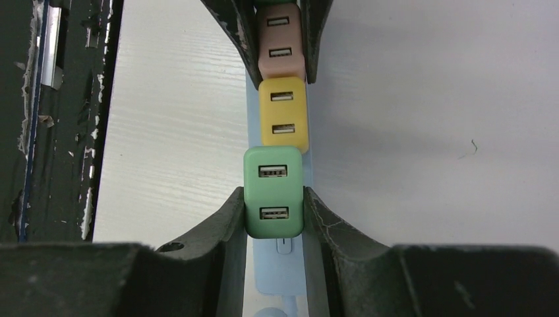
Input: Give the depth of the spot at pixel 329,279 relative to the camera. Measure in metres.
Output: about 0.057 metres
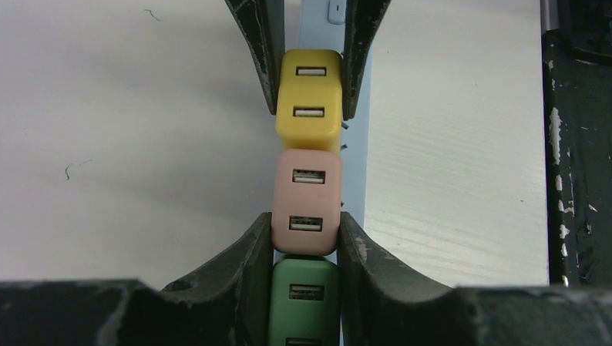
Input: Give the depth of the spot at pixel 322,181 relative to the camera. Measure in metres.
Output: about 0.126 metres
